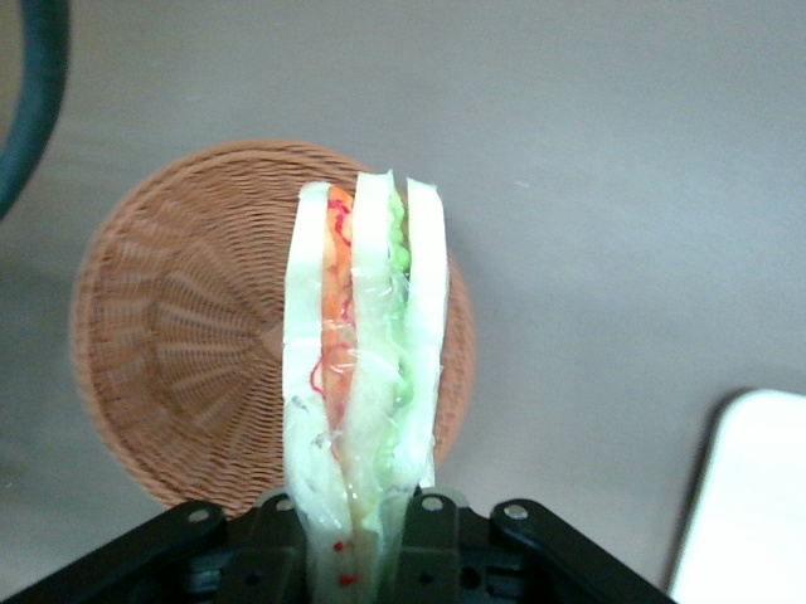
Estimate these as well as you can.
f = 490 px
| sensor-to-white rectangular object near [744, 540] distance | 39.5 cm |
